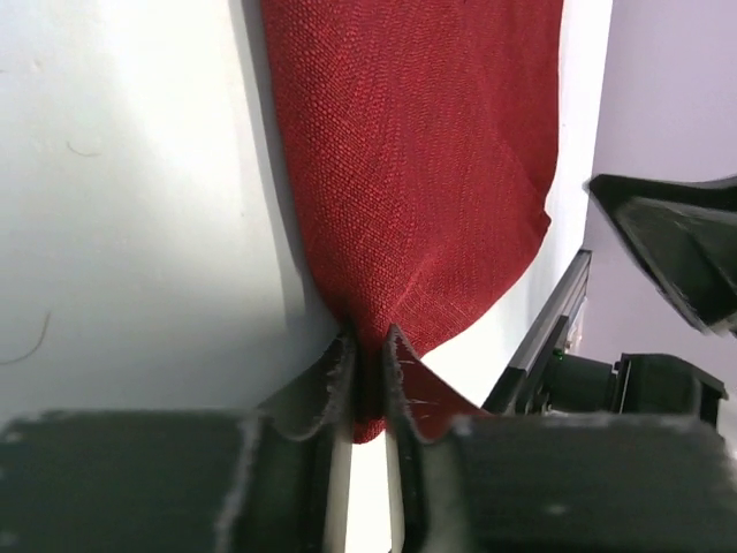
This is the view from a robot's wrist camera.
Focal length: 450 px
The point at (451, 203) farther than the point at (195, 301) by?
9.6cm
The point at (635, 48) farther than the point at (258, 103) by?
48.7cm
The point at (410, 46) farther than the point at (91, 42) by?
7.4cm
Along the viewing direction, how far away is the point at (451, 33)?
17.1cm
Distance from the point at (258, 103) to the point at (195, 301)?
4.9cm
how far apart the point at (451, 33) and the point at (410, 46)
3.3cm
